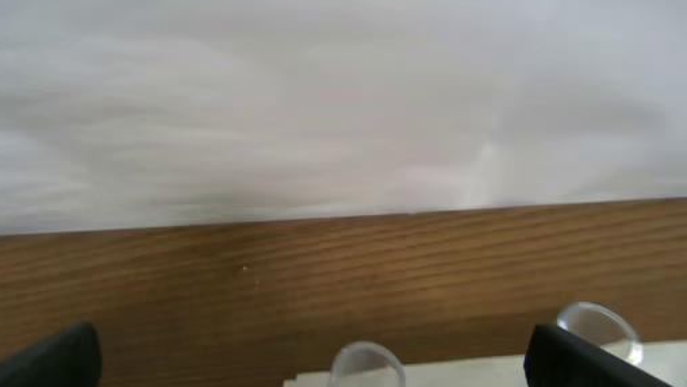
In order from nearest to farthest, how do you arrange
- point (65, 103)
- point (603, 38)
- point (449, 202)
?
1. point (65, 103)
2. point (603, 38)
3. point (449, 202)

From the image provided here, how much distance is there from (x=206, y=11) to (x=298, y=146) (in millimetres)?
91

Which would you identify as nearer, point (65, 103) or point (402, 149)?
point (65, 103)

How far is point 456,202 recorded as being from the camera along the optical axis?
30.8 cm

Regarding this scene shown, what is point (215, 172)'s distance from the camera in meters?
0.259

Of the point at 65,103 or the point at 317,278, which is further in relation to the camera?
the point at 317,278

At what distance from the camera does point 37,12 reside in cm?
17.7

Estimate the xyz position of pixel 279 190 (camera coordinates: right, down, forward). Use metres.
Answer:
(-0.041, -0.002, 0.276)

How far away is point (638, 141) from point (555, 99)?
79mm

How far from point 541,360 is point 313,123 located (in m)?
0.176

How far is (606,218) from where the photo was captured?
1.044 feet

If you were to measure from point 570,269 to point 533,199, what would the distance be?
0.055 meters

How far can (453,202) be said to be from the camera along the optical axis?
1.009 feet

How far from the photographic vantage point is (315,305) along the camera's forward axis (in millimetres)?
252

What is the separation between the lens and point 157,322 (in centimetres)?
23.6

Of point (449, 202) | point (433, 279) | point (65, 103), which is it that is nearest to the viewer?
point (65, 103)

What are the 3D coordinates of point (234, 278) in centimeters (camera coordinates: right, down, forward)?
(-6.6, 5.1, 26.1)

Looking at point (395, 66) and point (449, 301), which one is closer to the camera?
point (395, 66)

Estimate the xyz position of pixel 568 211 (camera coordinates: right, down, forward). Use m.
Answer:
(0.158, 0.013, 0.320)

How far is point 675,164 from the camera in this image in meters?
0.313

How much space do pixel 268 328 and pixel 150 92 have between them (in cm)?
13.9

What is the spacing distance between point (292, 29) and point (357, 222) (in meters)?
0.140

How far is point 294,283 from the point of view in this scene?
0.261 metres
